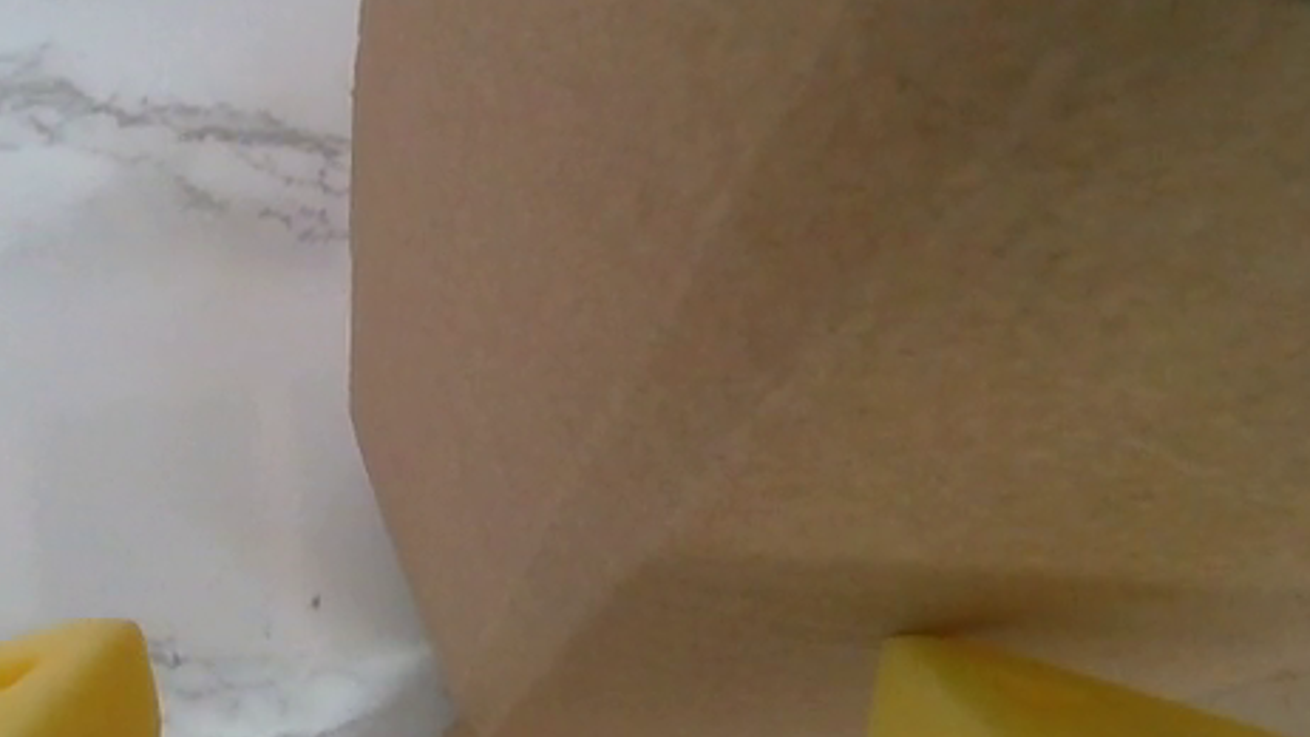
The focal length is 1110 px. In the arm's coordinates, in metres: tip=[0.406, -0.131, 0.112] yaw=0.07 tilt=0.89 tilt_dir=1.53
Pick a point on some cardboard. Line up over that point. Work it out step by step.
Cardboard: pixel (1025, 282)
Spot straight below the gripper: (437, 725)
Gap right in the image: about 0.019 m
Gap up in the image: about 0.017 m
Image right, in the arm's axes = (cos(yaw), sin(yaw)) = (cos(0.07), sin(0.07)) = (0.998, 0.070)
Image up, in the arm's axes = (-sin(yaw), cos(yaw)) = (-0.070, 0.998)
Move = gap right * image right + gap up * image up = 0.019 * (0.998, 0.070) + 0.017 * (-0.070, 0.998) = (0.018, 0.018) m
New position = tip + move = (0.406, -0.131) + (0.018, 0.018) = (0.424, -0.113) m
Distance to move = sqrt(0.018^2 + 0.018^2) = 0.025 m
Lined up before moving (within 0.02 m)? 0.025 >= 0.02, so no
